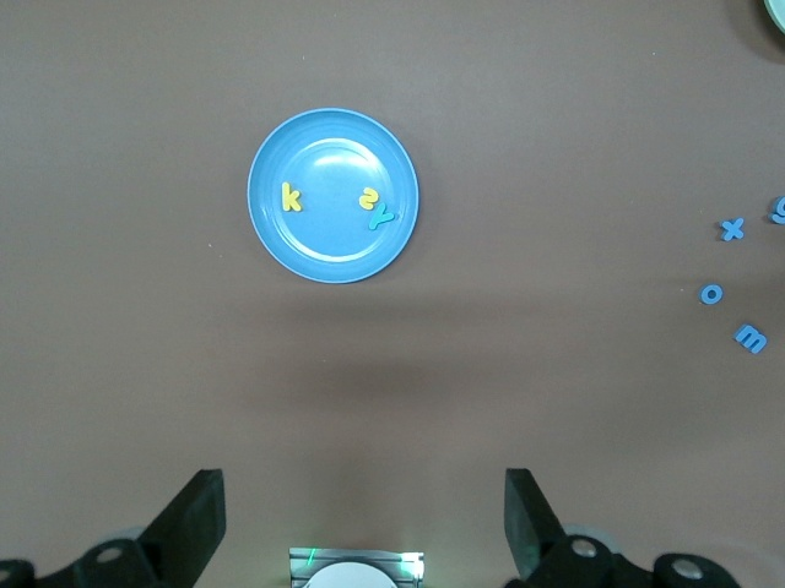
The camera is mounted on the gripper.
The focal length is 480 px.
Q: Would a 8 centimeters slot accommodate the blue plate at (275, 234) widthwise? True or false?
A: false
